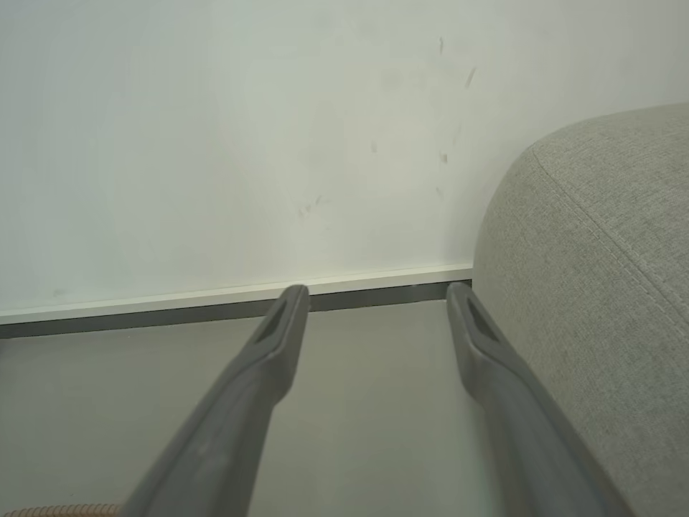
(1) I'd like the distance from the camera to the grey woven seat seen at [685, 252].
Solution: Somewhere near 13.8 centimeters.
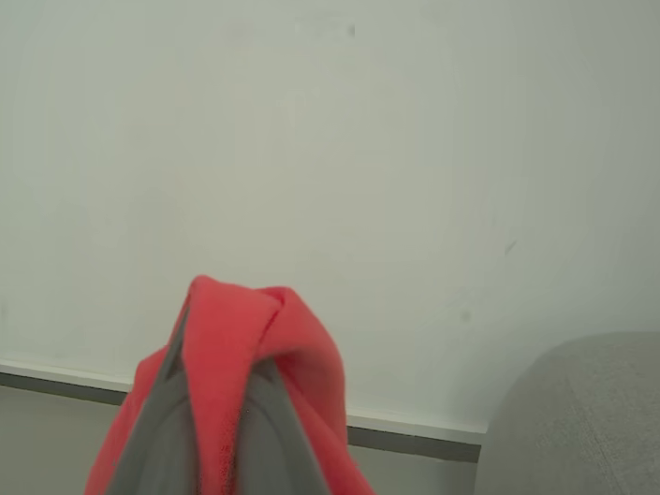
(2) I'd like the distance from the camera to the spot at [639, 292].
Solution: Somewhere near 56.7 centimeters.
